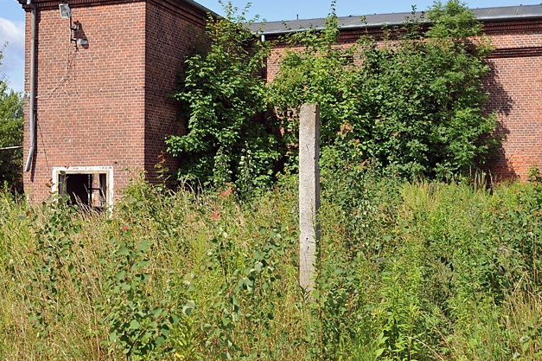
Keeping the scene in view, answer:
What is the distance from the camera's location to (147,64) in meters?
13.1

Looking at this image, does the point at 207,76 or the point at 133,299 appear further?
the point at 207,76

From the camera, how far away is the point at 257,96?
14.8 meters

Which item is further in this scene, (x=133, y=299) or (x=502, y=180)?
(x=502, y=180)

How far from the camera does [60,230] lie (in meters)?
4.69

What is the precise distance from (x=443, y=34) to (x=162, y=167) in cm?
804

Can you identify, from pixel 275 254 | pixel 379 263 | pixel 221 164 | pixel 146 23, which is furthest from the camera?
pixel 146 23

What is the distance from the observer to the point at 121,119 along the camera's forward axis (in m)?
13.2

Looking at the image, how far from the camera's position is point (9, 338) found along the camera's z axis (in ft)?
14.9

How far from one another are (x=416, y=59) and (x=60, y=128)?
8947mm

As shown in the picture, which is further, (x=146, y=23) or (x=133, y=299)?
(x=146, y=23)

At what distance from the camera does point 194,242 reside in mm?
5965

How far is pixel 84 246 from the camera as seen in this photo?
17.4ft

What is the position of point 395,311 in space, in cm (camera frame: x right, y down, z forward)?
(99, 104, 459)

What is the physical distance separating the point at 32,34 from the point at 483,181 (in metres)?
11.4

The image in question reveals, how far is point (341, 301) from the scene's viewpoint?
397cm

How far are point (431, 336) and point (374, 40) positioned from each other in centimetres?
1243

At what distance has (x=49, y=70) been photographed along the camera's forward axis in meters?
13.9

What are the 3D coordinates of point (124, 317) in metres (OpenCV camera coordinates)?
(-0.86, 0.81, 3.54)

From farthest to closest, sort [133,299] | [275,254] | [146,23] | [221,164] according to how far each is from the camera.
[146,23] → [221,164] → [275,254] → [133,299]

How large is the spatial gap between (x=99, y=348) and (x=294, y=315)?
4.30ft

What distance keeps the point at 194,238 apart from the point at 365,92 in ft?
33.1

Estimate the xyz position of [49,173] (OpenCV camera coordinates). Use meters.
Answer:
(-5.08, -0.17, 13.74)
